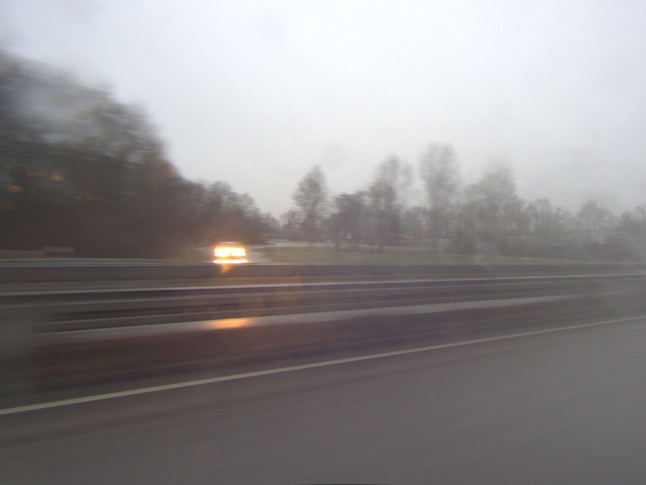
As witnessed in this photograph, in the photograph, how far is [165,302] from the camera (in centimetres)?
531

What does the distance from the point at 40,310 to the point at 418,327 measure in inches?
210

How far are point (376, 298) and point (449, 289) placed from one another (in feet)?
5.58

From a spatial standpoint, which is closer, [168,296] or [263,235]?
[168,296]

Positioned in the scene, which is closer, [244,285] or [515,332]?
[244,285]

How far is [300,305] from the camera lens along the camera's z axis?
609 cm

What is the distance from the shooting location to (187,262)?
573 centimetres

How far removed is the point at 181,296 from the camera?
18.6 feet

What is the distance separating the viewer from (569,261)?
393 inches

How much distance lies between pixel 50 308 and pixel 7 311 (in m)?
0.38

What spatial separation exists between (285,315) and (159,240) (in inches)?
1261

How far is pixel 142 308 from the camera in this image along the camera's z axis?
5.17 meters

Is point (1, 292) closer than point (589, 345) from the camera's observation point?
Yes

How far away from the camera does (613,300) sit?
33.6ft

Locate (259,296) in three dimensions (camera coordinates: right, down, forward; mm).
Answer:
(-919, 765, 5868)

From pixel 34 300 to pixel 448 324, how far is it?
6135 millimetres

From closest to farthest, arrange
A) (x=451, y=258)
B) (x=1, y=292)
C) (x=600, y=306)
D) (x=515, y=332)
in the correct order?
(x=1, y=292)
(x=515, y=332)
(x=451, y=258)
(x=600, y=306)

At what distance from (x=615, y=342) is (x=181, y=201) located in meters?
40.9

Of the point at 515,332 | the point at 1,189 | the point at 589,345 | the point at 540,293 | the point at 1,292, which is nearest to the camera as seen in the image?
the point at 1,292

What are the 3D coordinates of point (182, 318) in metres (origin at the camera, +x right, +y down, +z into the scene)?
(-1.84, 0.96, 5.33)

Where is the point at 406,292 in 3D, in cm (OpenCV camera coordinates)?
(151, 86, 709)

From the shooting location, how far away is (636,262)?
447 inches

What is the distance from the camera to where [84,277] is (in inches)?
197
